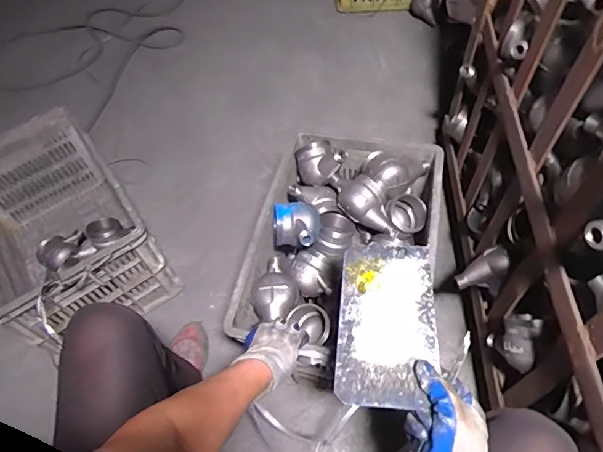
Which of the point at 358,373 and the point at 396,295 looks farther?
the point at 396,295

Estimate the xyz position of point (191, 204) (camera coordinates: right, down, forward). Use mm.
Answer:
(-293, -57, 1199)

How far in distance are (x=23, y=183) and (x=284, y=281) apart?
29.49 inches

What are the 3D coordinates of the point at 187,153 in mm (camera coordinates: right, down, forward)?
(-338, -215, 1328)

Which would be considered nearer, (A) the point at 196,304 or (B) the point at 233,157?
(A) the point at 196,304

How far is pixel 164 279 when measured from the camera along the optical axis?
100.3 centimetres

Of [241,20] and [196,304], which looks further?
[241,20]

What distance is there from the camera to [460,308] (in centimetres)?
99.3

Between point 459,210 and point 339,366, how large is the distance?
1.994ft

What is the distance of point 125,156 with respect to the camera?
1307 mm

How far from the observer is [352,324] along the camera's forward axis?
56.2 centimetres

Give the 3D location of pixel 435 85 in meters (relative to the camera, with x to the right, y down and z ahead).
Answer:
(0.412, -0.434, 1.374)

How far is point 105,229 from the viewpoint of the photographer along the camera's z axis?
3.446ft

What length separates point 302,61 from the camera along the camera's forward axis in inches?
58.85

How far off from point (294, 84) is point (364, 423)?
101.9 cm

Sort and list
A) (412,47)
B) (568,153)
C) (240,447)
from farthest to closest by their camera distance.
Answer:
1. (412,47)
2. (240,447)
3. (568,153)

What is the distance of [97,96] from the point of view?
4.393ft

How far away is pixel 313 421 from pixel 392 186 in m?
0.49

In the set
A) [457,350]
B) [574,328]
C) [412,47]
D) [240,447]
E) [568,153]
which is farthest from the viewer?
[412,47]

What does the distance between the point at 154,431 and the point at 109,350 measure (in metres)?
0.16

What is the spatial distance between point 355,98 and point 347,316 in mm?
964

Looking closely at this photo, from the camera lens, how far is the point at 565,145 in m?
0.60

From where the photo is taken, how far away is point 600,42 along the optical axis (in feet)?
1.56
